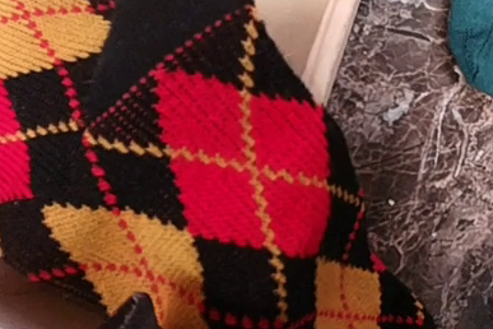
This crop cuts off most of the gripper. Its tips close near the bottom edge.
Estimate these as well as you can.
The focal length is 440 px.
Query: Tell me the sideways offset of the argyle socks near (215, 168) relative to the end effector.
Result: Measured sideways from the fingers, the position of the argyle socks near (215, 168) is 1.9 centimetres left.
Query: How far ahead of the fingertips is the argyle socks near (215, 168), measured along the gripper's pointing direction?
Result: The argyle socks near (215, 168) lies ahead of the gripper tips, along the gripper axis, by 2.0 centimetres.
